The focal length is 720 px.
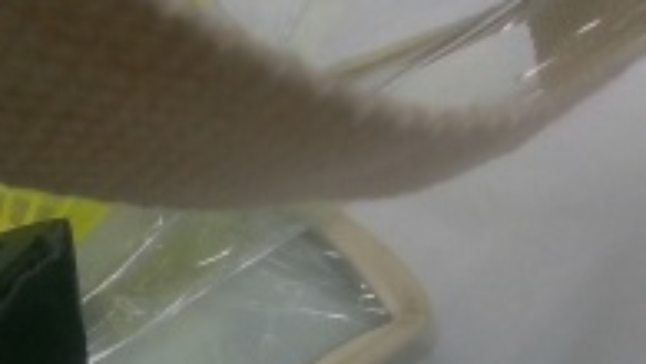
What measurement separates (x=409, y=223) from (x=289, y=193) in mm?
156

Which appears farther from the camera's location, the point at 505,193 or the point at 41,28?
the point at 505,193

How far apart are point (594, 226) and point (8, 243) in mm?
188

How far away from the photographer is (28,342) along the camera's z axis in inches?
3.00

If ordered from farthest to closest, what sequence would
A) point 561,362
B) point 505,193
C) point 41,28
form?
point 505,193
point 561,362
point 41,28

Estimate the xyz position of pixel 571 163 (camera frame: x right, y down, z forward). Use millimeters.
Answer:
(86, -6, 247)

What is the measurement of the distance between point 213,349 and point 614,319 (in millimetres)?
111

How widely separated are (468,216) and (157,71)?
18.4 centimetres

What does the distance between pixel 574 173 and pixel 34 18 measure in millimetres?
225

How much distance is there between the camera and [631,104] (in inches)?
11.01

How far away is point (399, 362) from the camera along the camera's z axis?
0.581 ft

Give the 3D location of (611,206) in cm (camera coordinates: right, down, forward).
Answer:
(9.4, 0.8, 23.3)

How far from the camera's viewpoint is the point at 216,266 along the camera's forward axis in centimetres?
18.7

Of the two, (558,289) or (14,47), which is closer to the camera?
(14,47)

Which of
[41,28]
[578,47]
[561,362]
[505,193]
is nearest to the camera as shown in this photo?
[41,28]

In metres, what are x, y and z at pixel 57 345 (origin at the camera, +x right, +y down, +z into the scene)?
(-0.031, 0.019, 0.083)

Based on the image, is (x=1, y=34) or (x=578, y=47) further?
(x=578, y=47)

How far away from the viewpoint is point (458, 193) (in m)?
0.228

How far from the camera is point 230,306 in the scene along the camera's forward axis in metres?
0.180

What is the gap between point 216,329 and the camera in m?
0.175

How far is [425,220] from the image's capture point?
21.7 centimetres

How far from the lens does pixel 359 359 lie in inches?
6.51

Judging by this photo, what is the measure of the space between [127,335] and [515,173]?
0.136 metres
